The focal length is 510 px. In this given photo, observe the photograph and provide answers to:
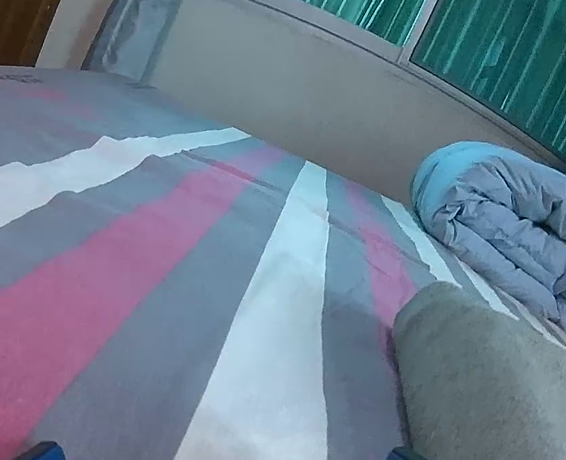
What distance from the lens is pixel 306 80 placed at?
1.72m

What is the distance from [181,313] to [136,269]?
4.4cm

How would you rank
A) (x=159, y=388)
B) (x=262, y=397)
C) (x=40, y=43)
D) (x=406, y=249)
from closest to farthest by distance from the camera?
1. (x=159, y=388)
2. (x=262, y=397)
3. (x=406, y=249)
4. (x=40, y=43)

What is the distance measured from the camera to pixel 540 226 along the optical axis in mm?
930

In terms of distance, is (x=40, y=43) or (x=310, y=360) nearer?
(x=310, y=360)

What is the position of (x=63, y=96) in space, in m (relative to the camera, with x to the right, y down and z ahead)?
(-0.310, -0.208, 0.677)

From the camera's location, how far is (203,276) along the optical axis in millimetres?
300

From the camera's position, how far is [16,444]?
121mm

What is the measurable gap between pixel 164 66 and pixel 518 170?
125.5 centimetres

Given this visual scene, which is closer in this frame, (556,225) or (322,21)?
(556,225)

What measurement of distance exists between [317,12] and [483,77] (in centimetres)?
66.3

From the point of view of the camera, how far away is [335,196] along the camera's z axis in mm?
858

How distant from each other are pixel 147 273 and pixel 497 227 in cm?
78.7

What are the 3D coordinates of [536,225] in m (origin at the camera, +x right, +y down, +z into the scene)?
(0.503, -0.029, 0.925)

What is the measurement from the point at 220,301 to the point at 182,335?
0.179 ft

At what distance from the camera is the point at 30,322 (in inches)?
7.05

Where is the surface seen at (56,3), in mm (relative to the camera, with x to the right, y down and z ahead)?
(-806, -894, 1647)

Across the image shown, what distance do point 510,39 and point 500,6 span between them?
0.14 metres

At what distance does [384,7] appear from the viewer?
1762 millimetres

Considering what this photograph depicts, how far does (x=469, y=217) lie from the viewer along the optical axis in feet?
2.96

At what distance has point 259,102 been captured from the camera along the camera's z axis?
1730 mm

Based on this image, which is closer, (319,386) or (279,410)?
(279,410)

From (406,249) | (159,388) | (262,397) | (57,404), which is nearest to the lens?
(57,404)
